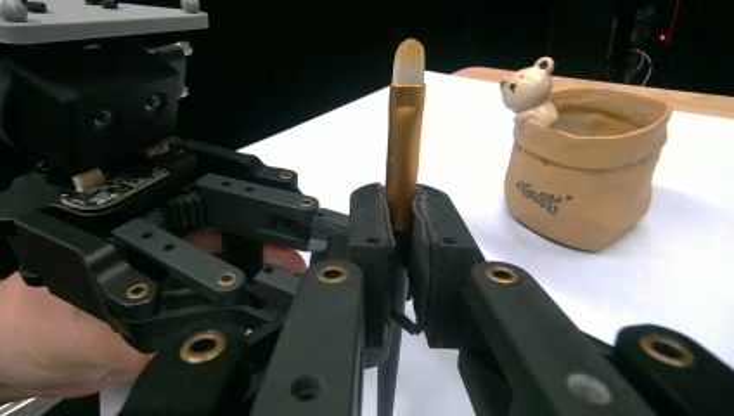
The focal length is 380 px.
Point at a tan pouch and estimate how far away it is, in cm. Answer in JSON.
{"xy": [582, 160], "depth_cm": 19.7}
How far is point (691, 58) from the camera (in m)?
1.368
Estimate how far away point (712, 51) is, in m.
1.292
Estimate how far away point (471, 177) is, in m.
0.323
